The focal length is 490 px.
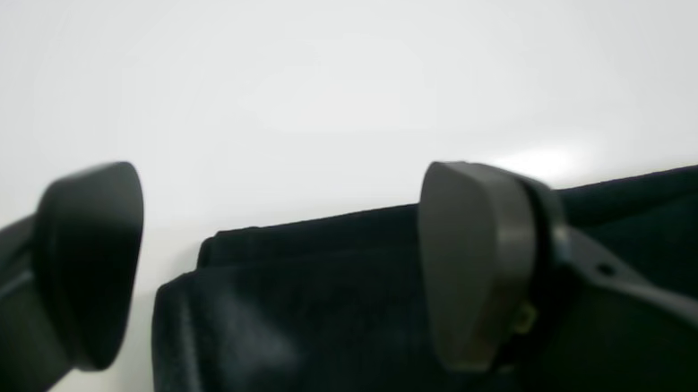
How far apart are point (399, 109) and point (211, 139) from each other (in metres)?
0.085

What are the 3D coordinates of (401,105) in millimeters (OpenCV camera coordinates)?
(21, -38, 210)

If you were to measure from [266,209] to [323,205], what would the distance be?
0.025 meters

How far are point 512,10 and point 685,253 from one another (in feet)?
0.367

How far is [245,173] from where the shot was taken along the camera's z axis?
8.44 inches

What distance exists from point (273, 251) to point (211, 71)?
97 mm

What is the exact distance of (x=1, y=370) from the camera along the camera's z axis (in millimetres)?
66

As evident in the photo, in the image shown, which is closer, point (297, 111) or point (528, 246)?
point (528, 246)

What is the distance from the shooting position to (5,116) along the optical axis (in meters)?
0.243

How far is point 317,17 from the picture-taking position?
0.744 ft

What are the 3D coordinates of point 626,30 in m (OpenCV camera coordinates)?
(0.104, -0.062, 0.201)

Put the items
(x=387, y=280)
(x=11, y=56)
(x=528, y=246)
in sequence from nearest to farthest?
1. (x=528, y=246)
2. (x=387, y=280)
3. (x=11, y=56)

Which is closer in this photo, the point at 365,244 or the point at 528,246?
the point at 528,246

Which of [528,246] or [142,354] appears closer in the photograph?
[528,246]

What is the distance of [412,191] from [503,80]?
0.057 m

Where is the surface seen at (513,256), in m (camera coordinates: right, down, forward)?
(0.025, 0.009, 0.077)

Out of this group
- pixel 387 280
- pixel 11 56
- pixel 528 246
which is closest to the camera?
pixel 528 246

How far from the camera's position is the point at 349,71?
0.218 meters

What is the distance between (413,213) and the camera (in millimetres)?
191

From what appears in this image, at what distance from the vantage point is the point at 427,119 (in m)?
0.206

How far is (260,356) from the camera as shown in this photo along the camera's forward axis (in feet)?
0.572

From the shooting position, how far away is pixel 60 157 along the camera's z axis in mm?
231

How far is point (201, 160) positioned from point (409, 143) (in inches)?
3.70
